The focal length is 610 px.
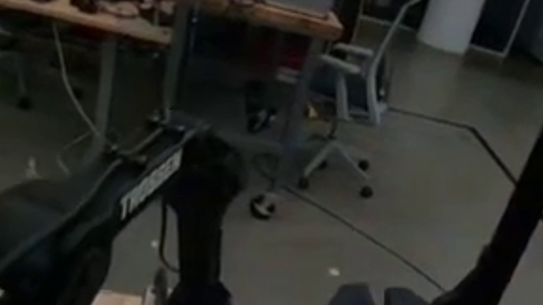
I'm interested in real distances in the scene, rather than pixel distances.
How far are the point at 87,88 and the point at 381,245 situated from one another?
1914 mm

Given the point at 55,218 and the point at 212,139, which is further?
the point at 212,139

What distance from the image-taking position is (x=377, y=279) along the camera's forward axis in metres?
2.822

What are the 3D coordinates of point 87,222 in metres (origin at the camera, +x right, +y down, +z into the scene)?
(-0.116, 0.045, 0.398)

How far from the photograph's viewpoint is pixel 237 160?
2.000ft

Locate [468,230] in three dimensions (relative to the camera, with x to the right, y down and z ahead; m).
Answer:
(1.169, 0.459, 3.516)

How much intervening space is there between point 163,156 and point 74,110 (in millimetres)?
3262

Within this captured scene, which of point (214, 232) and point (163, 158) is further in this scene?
point (214, 232)

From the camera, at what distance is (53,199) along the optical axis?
1.310 feet

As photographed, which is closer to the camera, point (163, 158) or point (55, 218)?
point (55, 218)

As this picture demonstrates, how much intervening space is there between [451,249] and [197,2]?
1.839 m

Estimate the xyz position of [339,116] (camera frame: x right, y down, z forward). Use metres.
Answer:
(0.365, -0.184, 3.239)

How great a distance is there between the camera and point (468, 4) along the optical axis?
6.631 metres

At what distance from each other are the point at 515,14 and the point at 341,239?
4841mm

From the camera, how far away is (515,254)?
75.3 cm

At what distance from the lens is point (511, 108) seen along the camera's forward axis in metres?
6.100

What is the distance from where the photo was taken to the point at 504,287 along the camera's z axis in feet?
2.549

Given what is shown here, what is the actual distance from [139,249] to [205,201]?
2.026 metres

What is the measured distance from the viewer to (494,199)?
402.2cm

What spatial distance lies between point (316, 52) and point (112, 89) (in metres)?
1.031

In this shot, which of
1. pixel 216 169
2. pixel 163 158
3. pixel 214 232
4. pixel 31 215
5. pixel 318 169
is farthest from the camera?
pixel 318 169

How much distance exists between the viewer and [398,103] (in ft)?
17.782

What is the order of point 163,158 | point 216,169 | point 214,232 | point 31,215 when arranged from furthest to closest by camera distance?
1. point 214,232
2. point 216,169
3. point 163,158
4. point 31,215
